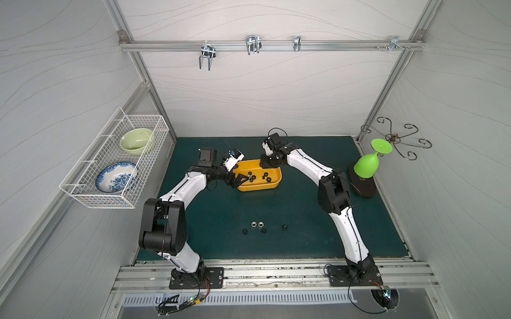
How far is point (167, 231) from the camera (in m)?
0.460
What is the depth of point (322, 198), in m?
0.629
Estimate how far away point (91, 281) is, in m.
0.640
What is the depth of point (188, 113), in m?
1.104
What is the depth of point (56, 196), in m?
0.535
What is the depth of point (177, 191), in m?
0.532
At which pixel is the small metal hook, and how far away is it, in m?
(296, 47), 0.791 m
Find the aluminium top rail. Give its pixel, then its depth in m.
(408, 45), 0.802 m
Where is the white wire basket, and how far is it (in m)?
(115, 170), 0.649 m
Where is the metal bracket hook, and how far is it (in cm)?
(395, 43), 78.0 cm
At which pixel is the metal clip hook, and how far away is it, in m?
(254, 45), 0.779 m
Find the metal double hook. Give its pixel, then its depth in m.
(207, 51), 0.798 m
